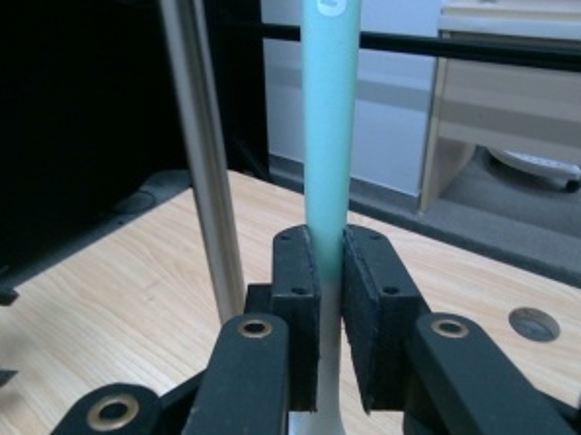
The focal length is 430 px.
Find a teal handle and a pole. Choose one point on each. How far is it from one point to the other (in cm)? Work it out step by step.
Teal handle: at (332, 118), depth ≈ 8.5 cm
Pole: at (205, 155), depth ≈ 19.8 cm
Offset in the image plane ≈ 5.0 cm
Depth offset = 19.8 − 8.5 = 11.3 cm
Distance = √(offset in the image plane² + depth offset²) = √(5.0² + 11.3²) = 12.4 cm
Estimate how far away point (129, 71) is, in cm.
162.5
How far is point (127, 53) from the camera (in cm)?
159.7
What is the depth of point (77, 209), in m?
1.627
